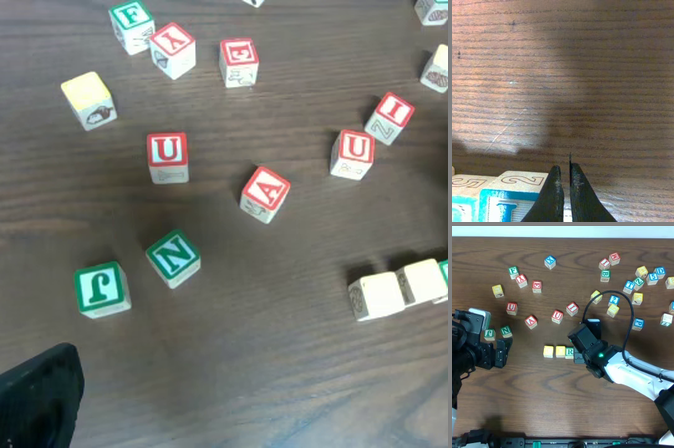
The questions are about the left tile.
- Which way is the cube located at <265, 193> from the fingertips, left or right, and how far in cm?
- left 0.6 cm
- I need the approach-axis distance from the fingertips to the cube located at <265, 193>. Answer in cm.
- approximately 22.3 cm
